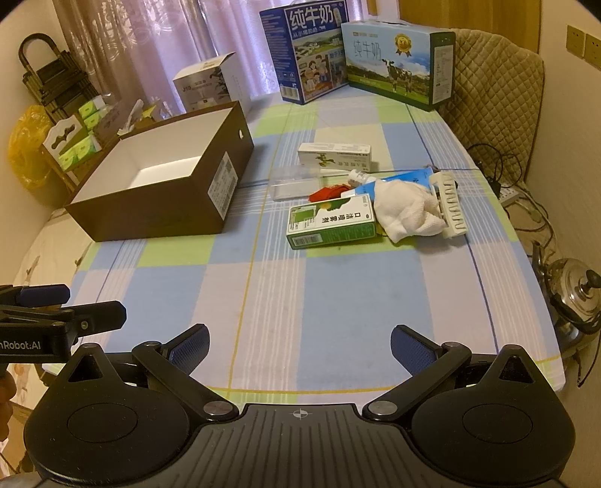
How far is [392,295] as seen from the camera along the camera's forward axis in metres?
0.312

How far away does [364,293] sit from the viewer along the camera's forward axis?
321 mm

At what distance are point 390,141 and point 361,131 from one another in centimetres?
7.3

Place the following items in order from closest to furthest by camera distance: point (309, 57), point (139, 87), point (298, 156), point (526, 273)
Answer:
1. point (526, 273)
2. point (298, 156)
3. point (309, 57)
4. point (139, 87)

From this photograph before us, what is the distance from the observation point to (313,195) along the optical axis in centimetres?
42.2

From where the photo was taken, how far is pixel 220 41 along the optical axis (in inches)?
47.31

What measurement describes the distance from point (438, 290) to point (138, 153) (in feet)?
2.305

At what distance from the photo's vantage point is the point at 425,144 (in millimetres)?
478

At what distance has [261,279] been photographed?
0.361m

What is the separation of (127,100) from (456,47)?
1.961 metres

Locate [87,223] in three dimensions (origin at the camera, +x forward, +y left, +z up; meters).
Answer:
(0.443, 0.428, 0.069)

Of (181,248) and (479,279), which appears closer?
(479,279)

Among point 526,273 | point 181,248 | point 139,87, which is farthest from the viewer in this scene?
point 139,87

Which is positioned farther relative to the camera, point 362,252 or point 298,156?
point 298,156

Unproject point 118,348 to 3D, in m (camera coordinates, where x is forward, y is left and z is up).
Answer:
(0.331, 0.265, -0.132)

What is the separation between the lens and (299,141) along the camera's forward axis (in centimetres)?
55.0

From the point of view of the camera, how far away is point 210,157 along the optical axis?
0.384m

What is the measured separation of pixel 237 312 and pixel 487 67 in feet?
2.961

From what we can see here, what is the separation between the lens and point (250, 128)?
0.631 meters

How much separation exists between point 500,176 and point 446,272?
74.4 cm

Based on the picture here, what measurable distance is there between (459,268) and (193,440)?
1.145ft

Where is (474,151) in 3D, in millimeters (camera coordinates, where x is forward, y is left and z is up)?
(759, -583, 356)

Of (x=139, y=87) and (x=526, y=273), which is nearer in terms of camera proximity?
(x=526, y=273)
